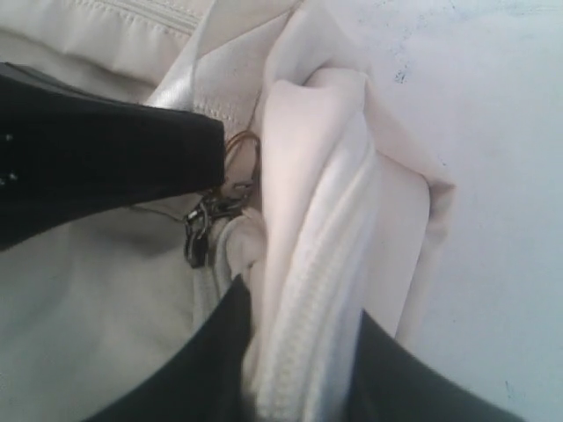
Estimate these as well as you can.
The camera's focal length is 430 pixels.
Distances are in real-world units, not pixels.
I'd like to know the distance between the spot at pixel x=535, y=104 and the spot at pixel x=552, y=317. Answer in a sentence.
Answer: It's about 130 millimeters.
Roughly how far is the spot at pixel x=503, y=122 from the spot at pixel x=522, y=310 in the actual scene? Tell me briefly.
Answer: Looks like 115 millimeters.
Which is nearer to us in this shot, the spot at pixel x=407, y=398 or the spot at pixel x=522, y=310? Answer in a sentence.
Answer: The spot at pixel x=407, y=398 is nearer.
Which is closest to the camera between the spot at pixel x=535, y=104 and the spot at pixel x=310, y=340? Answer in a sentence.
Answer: The spot at pixel x=310, y=340 is in front.
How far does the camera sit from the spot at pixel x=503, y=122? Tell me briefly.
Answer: Somewhere near 277 millimeters.
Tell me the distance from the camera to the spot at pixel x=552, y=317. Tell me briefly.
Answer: Around 252 millimeters.
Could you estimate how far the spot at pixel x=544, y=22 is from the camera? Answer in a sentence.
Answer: The spot at pixel x=544, y=22 sits about 285 millimeters away.
